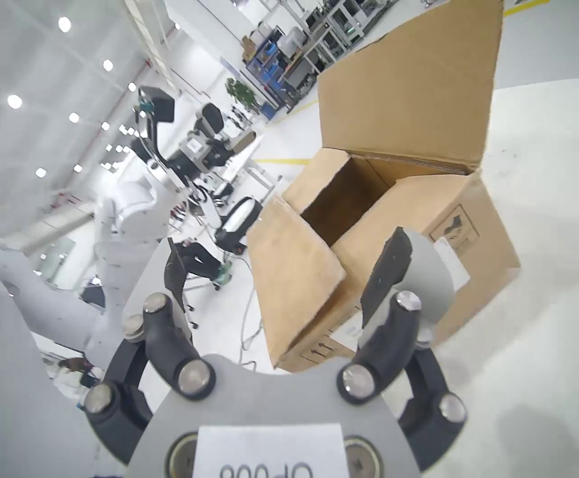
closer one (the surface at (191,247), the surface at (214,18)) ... The surface at (191,247).
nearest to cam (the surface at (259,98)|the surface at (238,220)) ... The surface at (238,220).
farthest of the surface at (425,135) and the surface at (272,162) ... The surface at (272,162).
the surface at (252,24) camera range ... 5.4 m.
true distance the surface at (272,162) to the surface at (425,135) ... 3.8 m.
